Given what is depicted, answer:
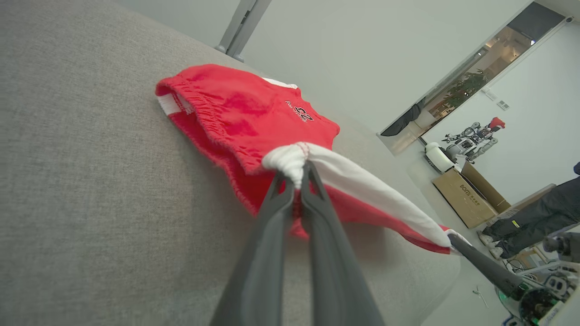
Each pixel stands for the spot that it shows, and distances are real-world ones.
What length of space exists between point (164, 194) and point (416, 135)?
439.7cm

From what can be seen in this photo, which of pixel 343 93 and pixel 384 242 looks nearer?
pixel 384 242

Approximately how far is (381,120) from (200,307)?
1352 mm

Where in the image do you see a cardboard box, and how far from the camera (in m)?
(462,197), 2.417 m

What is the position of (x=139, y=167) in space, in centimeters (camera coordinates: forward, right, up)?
(15.9, -11.0, -0.9)

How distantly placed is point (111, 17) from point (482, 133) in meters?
4.021

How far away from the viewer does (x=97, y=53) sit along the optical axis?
202 mm

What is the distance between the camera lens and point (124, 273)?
0.121 m

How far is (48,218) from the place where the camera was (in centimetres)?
11.2

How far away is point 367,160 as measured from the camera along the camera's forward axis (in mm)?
468

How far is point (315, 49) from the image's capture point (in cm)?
86.2

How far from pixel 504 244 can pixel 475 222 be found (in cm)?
59.4

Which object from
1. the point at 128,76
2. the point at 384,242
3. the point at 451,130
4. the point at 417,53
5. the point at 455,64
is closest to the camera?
the point at 128,76

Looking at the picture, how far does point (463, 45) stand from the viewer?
1024mm

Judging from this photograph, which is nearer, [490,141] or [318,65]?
[318,65]

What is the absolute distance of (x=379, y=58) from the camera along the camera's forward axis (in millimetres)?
972

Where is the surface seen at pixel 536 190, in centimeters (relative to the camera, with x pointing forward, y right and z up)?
(256.5, 302.8, -44.0)

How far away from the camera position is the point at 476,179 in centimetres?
247.2
